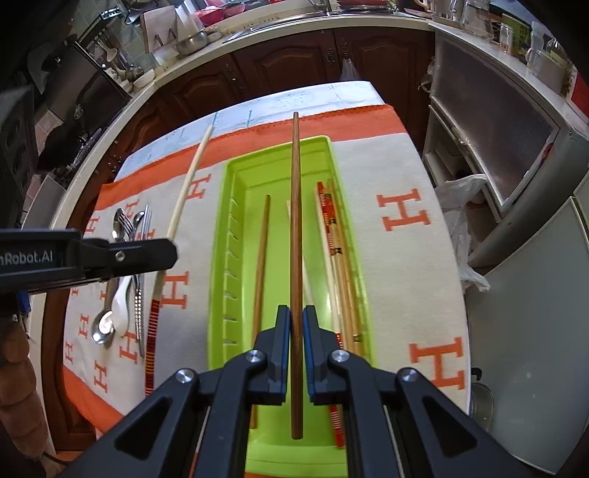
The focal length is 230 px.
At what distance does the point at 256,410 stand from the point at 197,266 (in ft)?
0.539

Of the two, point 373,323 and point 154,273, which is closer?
point 373,323

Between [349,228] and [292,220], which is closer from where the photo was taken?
[292,220]

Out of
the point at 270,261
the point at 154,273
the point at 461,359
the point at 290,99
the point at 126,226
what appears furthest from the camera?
the point at 290,99

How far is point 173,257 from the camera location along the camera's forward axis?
12.4 cm

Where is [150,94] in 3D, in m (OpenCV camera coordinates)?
(-0.563, -0.619, 0.576)

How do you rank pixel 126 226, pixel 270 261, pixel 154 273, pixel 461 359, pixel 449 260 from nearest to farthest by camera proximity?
pixel 461 359
pixel 449 260
pixel 270 261
pixel 154 273
pixel 126 226

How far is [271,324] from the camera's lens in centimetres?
19.1

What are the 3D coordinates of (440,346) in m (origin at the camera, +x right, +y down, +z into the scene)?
(0.116, 0.075, 0.141)

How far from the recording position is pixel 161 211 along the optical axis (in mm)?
301

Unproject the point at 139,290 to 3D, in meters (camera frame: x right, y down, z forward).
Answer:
(-0.210, 0.051, 0.248)

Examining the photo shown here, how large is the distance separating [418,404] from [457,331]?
13.1cm

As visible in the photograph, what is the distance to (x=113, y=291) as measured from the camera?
0.254 meters

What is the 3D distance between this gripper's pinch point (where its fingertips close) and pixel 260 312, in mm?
77

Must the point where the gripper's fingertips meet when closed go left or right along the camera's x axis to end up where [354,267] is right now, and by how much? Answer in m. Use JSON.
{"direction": "right", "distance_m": 0.042}

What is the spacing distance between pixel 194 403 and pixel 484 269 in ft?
2.857

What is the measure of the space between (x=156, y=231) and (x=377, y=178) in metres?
0.303

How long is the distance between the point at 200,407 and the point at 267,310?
5.38 inches

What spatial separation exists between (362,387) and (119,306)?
1.019ft

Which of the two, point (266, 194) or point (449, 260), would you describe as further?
point (266, 194)

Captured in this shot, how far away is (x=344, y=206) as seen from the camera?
0.564 feet

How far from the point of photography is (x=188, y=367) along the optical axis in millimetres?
191

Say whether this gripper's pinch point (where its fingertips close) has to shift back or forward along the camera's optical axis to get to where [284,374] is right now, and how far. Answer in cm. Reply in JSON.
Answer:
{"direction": "back", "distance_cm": 5.6}

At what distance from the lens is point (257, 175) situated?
0.250 meters

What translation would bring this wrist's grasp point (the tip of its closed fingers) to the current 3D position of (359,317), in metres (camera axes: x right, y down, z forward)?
(0.045, 0.010, 0.025)

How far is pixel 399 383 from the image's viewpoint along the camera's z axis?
0.062 metres

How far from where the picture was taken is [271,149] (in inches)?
8.76
